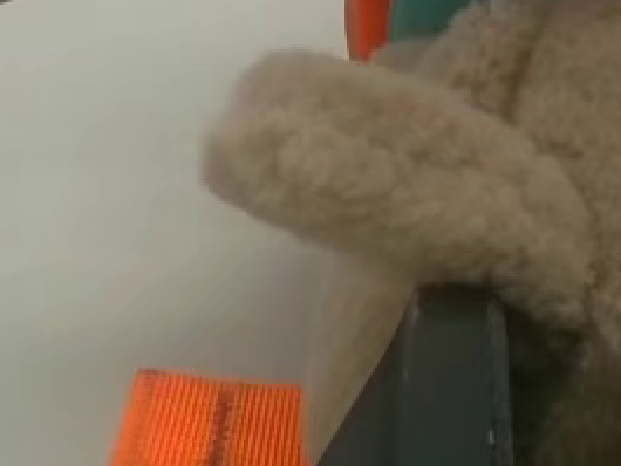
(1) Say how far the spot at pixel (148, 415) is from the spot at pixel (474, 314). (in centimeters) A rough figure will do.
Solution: 12
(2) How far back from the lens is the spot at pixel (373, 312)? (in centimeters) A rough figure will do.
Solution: 9
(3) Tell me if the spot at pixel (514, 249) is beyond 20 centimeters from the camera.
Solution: no
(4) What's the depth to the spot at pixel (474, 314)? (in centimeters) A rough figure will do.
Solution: 7
